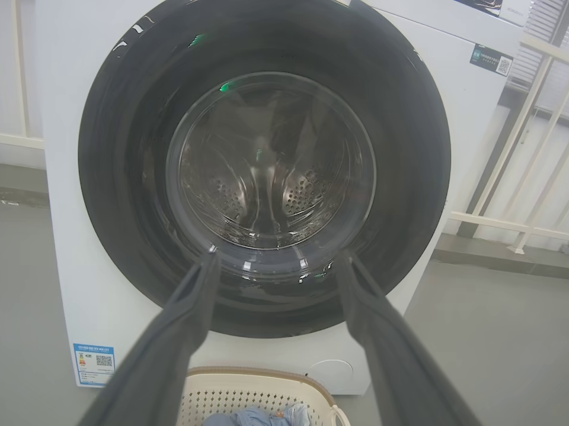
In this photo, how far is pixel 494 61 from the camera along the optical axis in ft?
1.301

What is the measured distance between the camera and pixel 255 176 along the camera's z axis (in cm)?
45.0

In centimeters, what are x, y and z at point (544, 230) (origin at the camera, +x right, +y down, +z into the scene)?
(149.9, 9.9, 160.6)

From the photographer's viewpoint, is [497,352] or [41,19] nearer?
[41,19]

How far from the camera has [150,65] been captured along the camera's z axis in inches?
12.96

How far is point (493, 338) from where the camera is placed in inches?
37.73

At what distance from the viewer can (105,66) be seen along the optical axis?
326 mm

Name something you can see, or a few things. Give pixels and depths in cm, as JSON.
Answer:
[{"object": "white railing", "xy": [558, 178], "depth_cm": 149.7}, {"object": "basket", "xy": [262, 387], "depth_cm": 51.1}, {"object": "door", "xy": [410, 154], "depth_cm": 39.0}]

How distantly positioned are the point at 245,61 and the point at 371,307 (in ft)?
1.146

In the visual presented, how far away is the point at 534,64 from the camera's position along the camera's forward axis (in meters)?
1.295

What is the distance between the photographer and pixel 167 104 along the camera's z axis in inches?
14.15

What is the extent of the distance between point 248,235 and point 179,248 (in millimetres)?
110

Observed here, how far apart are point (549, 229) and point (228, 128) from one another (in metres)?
2.029

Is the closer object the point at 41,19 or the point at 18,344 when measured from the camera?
the point at 41,19

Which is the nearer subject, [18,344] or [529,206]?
[18,344]

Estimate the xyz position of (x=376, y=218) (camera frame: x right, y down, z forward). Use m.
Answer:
(0.140, 0.008, 0.437)

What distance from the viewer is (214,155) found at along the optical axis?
42.3 centimetres

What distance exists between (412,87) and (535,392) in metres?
0.956
